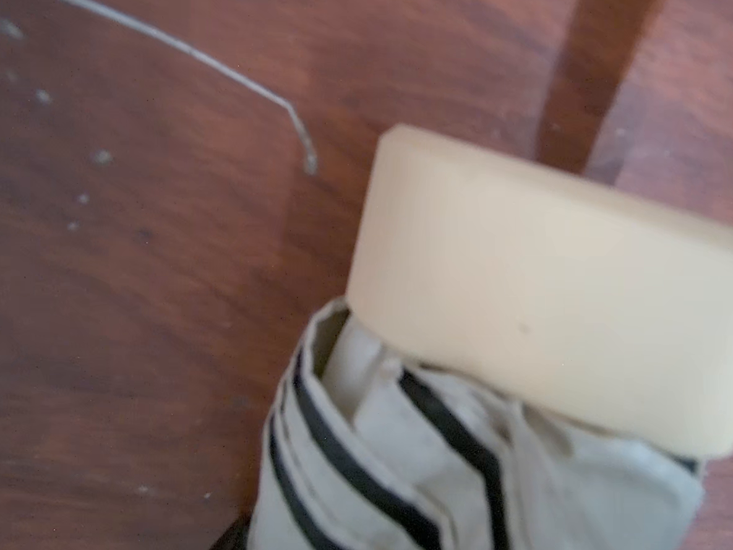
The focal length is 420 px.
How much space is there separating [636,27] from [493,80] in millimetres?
22

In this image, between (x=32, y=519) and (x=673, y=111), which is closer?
(x=673, y=111)

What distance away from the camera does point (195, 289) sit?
7.1 centimetres

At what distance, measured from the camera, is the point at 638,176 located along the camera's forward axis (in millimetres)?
66

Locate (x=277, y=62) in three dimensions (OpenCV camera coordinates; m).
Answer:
(-0.012, -0.027, 0.061)

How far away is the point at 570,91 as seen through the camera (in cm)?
6.2

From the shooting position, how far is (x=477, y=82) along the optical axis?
6.1 cm

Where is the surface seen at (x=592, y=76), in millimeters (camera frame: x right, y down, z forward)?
(34, -28, 61)

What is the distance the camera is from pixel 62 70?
0.06 metres

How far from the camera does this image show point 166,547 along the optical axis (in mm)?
90

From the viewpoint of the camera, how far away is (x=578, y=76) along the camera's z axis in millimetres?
61

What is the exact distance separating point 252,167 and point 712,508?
0.13m

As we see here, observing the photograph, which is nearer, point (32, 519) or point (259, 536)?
point (259, 536)

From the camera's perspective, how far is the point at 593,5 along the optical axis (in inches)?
2.29

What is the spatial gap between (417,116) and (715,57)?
4.6 cm

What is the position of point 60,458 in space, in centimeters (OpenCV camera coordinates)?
(-5.6, 3.2, 8.1)

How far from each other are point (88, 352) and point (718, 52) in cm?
10.9

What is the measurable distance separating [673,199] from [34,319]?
107mm

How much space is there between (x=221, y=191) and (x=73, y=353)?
0.04 meters

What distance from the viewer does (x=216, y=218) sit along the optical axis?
6.7 centimetres

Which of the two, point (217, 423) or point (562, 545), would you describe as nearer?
point (562, 545)
